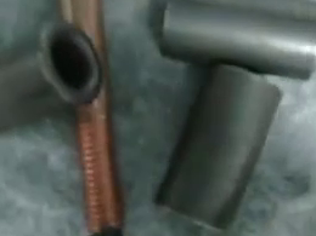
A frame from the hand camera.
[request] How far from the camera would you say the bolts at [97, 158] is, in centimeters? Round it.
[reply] 12 centimeters
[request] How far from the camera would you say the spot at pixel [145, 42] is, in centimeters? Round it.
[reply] 13 centimeters
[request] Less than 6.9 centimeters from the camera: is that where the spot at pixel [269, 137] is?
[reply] No
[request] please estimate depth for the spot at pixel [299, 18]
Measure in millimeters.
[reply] 115 millimeters
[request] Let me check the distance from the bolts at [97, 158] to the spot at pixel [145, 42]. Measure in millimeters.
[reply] 30 millimeters
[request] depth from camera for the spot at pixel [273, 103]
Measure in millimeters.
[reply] 117 millimeters
